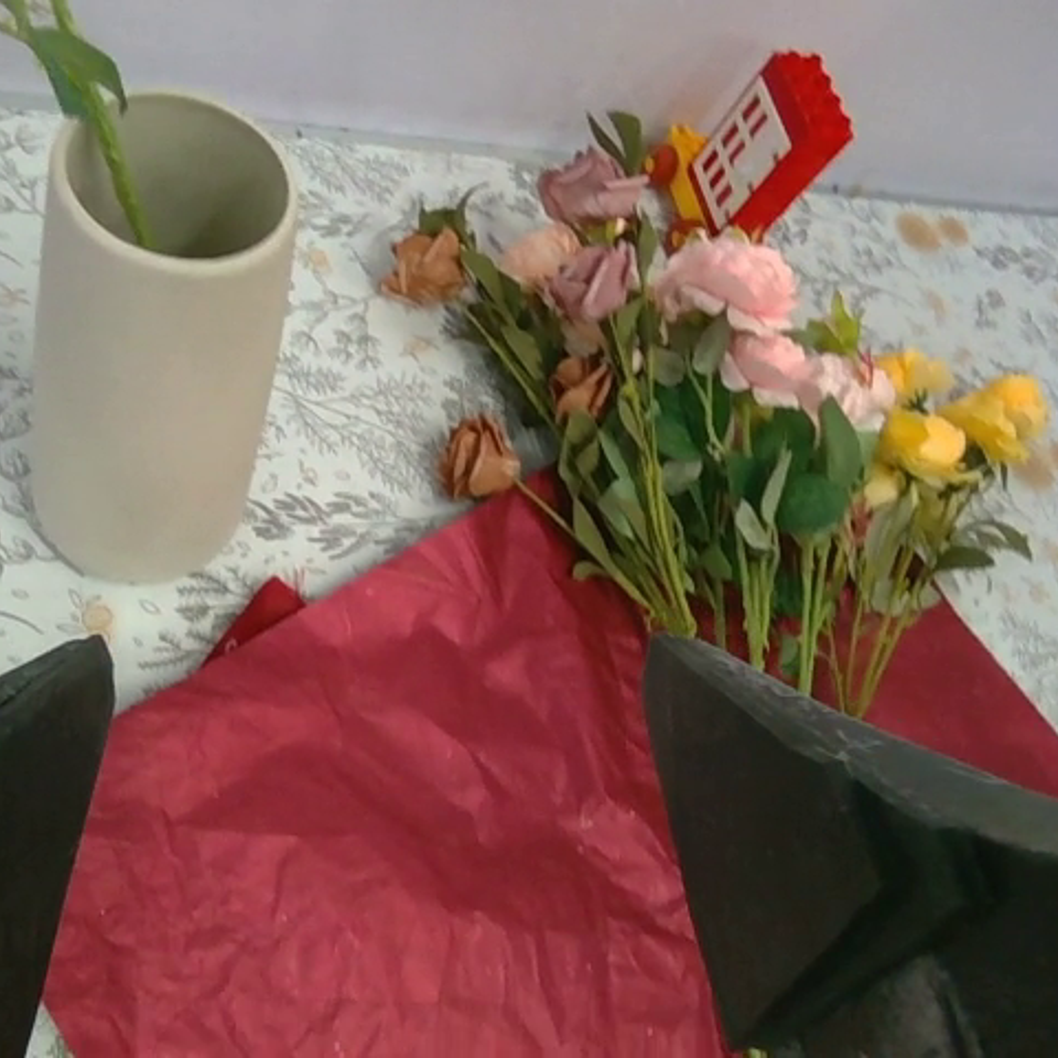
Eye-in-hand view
I'd like to know the distance between the dark red wrapping paper @ (375, 871) and the smooth cream tapered vase @ (155, 318). I need it in cm. Leave out the unit.
Answer:
25.6
For a 5 centimeters opening, is the smooth cream tapered vase narrow enough? Write 1 for yes and 0 for no.
Answer:
0
Tell me the distance from the viewpoint to the smooth cream tapered vase. I need it in cm. Leave out the unit.
Answer:
27.7
